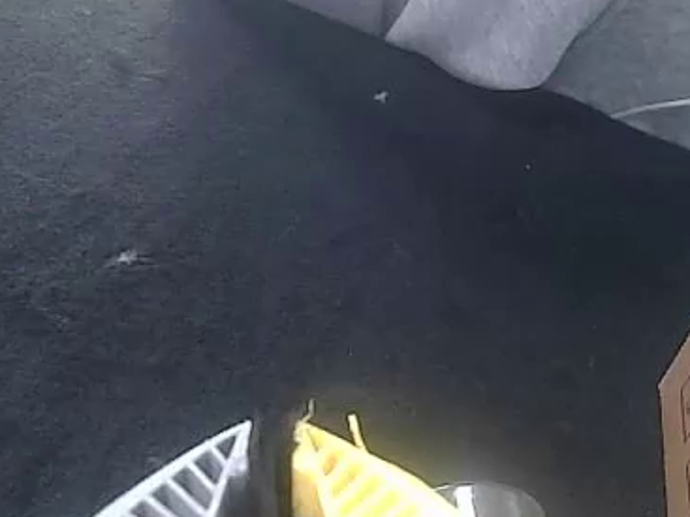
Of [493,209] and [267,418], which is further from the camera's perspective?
[493,209]

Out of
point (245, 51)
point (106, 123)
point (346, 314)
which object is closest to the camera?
point (346, 314)

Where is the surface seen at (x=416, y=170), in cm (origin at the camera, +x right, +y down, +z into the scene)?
(3.2, -3.9, 38.0)

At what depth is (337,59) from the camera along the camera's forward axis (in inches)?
17.23

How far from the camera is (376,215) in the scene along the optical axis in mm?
350

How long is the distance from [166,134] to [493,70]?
0.538 feet

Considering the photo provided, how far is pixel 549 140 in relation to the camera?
42.3 centimetres

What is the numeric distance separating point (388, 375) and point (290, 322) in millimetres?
39

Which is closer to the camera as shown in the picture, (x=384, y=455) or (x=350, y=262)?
(x=384, y=455)

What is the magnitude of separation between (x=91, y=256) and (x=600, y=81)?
0.893 ft

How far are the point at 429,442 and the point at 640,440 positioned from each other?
0.075 m

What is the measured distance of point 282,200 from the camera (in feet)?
1.134

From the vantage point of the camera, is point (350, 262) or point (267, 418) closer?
point (267, 418)

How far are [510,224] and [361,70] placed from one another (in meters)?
0.124

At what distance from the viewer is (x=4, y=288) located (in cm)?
28.1

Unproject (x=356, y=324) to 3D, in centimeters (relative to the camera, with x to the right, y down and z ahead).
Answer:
(0.4, 2.3, 30.1)

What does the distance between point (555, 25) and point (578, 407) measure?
0.189m

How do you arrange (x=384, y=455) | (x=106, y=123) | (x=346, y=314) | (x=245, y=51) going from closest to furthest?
1. (x=384, y=455)
2. (x=346, y=314)
3. (x=106, y=123)
4. (x=245, y=51)

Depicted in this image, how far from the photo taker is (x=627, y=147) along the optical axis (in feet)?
1.417

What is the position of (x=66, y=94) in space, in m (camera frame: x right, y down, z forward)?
(-0.119, -0.070, 0.368)

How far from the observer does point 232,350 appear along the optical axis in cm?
28.0

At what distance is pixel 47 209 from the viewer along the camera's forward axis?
313 millimetres

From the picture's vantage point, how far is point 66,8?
420 mm
